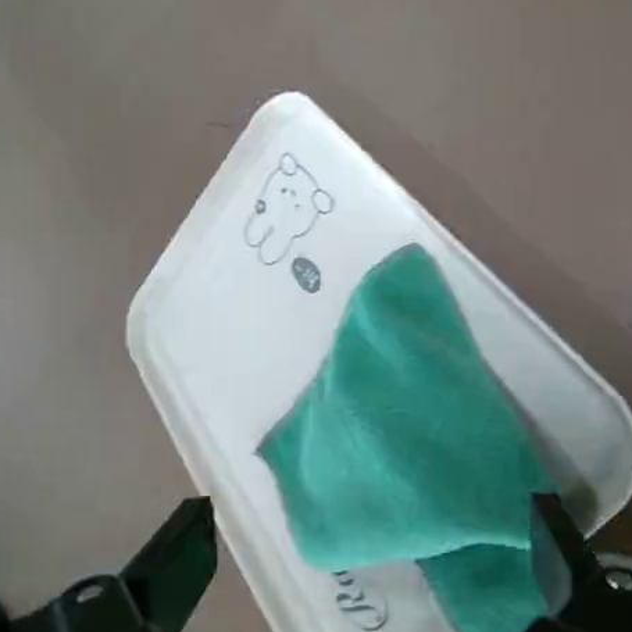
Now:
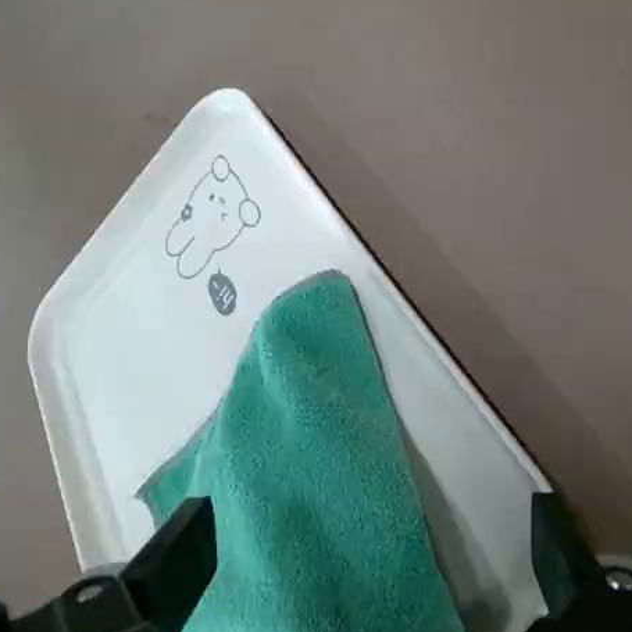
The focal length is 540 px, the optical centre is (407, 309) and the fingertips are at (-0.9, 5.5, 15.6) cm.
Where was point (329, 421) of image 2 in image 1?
[436, 366]
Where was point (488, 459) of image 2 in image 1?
[562, 380]
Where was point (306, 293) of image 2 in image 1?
[395, 265]
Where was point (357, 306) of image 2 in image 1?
[438, 271]
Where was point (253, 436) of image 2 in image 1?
[370, 385]
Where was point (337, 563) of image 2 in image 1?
[460, 472]
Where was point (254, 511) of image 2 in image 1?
[383, 443]
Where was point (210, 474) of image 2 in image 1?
[330, 422]
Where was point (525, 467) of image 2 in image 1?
[596, 381]
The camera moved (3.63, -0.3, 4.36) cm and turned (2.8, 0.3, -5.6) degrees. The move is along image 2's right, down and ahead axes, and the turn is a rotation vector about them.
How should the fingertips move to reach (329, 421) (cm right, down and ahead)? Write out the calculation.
Match in image 1: (436, 366)
Lens distortion: small
Corrected for the turn = (436, 366) rotated by (-2.8, -0.3, 5.6) degrees = (426, 395)
Disparity in x = 426 - 329 = 97 px
Pixels from centre = 426 - 407 = 19 px
Depth = (focal length * move right - pixels from centre * move ahead) / disparity = (540 * 3.63 - 19 * 4.36) / 97 = (1960.2 - 82.84) / 97 = 1877.36 / 97 = 19.4 cm
Right of the camera = (x - centre x) * depth / focal length = (329 - 407) * 19.4 / 540 = -2.8 cm
Down from the camera = (y - centre y) * depth / focal length = (421 - 309) * 19.4 / 540 = 4.0 cm
From the fingertips = (right, down, depth) - fingertips = (-2.8, 4.0, 19.4) - (-0.9, 5.5, 15.6) = (-1.9, -1.5, 3.8) cm
If I closed now, would that point be between the fingertips? no
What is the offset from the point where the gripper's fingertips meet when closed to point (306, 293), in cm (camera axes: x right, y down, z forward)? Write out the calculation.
Match in image 1: (395, 265)
Lens distortion: small
Corrected for the turn = (395, 265) rotated by (-2.8, -0.3, 5.6) degrees = (395, 290)
Disparity in x = 395 - 306 = 89 px
Pixels from centre = 395 - 407 = -12 px
Depth = (focal length * move right - pixels from centre * move ahead) / disparity = (540 * 3.63 - (-12) * 4.36) / 89 = (1960.2 - (-52.32)) / 89 = 2012.52 / 89 = 22.6 cm
Right of the camera = (x - centre x) * depth / focal length = (306 - 407) * 22.6 / 540 = -4.2 cm
Down from the camera = (y - centre y) * depth / focal length = (293 - 309) * 22.6 / 540 = -0.7 cm
From the fingertips = (right, down, depth) - fingertips = (-4.2, -0.7, 22.6) - (-0.9, 5.5, 15.6) = (-3.3, -6.2, 7.0) cm
If I closed now, would that point be between the fingertips? no
